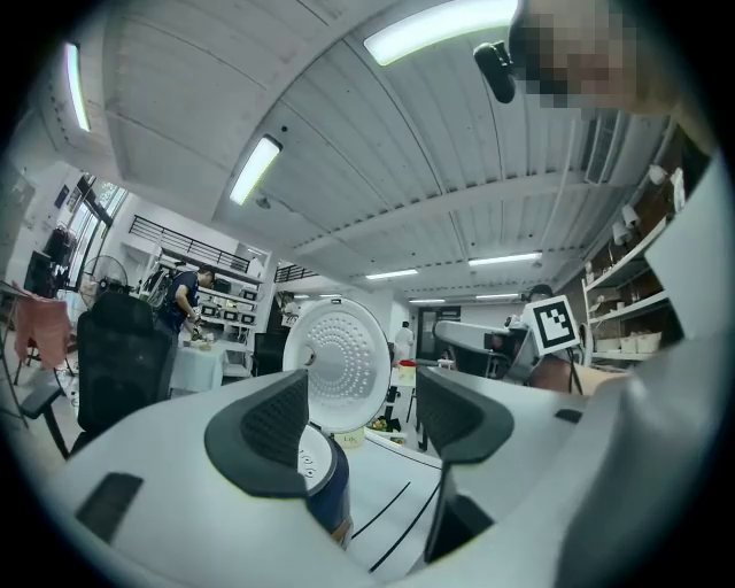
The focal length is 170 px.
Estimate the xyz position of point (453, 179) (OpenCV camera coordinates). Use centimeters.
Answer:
(97.9, -122.7, 164.7)

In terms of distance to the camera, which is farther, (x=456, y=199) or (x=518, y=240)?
(x=518, y=240)

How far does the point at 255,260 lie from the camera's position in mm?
7093

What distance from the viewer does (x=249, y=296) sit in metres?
2.736

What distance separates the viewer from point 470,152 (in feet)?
4.182

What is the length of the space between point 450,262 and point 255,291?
401.3 cm

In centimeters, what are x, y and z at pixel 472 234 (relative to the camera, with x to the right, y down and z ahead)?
(176.3, -88.8, 254.4)

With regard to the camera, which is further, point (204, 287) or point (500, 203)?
point (204, 287)

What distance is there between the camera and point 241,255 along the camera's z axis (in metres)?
6.945

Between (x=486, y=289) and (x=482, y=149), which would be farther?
(x=486, y=289)

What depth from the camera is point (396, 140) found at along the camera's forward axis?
131.5cm

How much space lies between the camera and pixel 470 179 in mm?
1587

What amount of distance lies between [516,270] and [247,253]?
10042mm

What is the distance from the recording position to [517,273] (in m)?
3.553

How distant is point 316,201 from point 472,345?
8.432ft

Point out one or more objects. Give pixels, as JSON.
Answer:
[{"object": "lid", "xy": [340, 365]}]

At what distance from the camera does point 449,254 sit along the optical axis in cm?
327.3

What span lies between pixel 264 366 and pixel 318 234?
240.9 cm
